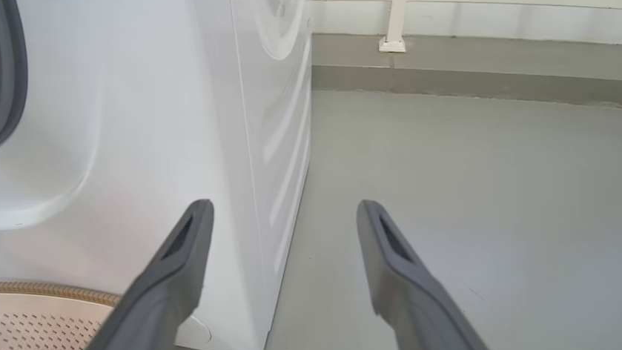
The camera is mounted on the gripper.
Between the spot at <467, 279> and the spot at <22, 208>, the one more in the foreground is the spot at <22, 208>.
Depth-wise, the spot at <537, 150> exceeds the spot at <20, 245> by 43.8 centimeters.
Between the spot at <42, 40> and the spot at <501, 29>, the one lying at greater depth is the spot at <501, 29>.
